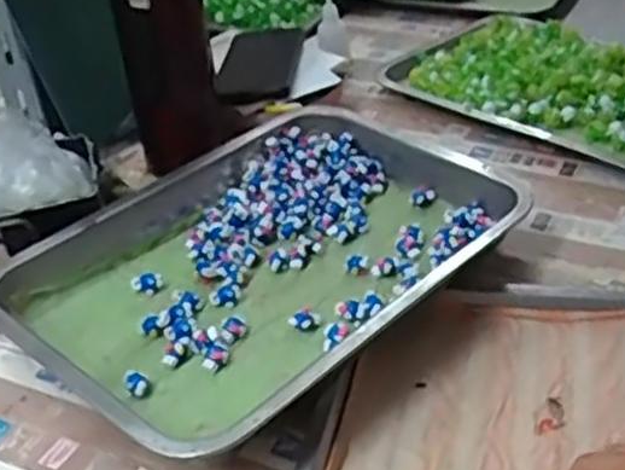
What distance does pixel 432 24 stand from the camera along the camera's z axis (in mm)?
983

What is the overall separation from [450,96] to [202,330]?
14.31 inches

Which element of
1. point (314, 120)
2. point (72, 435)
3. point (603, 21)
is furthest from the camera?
point (603, 21)

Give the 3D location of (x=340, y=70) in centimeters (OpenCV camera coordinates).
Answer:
(2.9, -15.8, 82.9)

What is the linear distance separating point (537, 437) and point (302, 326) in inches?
7.05

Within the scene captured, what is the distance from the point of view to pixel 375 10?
100.3cm

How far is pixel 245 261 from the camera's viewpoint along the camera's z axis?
65.5cm

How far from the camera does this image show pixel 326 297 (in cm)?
62.1

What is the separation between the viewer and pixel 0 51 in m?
0.695

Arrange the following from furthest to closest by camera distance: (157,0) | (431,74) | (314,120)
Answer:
(431,74) > (314,120) > (157,0)

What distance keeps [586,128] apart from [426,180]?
0.173m

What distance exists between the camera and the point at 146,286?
2.114 feet

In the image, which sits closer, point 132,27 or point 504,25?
point 132,27

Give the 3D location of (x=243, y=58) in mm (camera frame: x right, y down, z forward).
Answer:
(-68, -179, 888)

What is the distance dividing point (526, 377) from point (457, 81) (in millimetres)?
372

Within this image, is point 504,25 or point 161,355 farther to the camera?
point 504,25

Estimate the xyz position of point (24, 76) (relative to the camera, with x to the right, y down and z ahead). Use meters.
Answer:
(-0.221, -0.122, 0.700)

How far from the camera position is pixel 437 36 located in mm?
970

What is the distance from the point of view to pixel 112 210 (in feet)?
2.282

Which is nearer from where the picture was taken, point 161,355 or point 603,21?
point 161,355

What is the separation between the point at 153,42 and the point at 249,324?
245mm

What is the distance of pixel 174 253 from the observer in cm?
67.5

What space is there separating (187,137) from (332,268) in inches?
7.52
